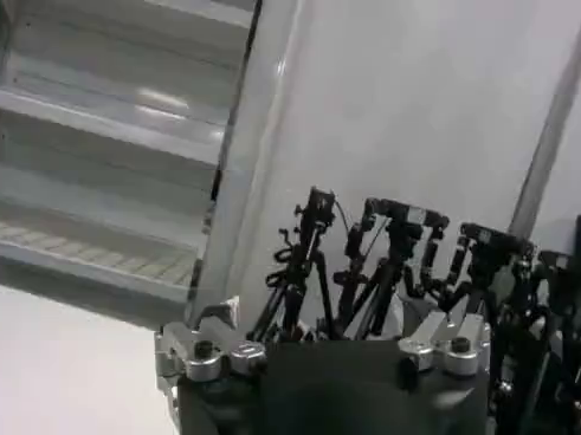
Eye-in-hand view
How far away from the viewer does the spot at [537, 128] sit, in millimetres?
About 1488 mm.
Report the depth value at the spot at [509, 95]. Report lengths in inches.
About 58.0 in.
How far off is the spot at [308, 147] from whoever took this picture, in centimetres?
About 152.1 cm.
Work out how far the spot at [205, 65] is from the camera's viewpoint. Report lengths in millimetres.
About 1337 mm.
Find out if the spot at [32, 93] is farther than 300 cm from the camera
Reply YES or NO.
NO.
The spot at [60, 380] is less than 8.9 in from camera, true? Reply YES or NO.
NO.
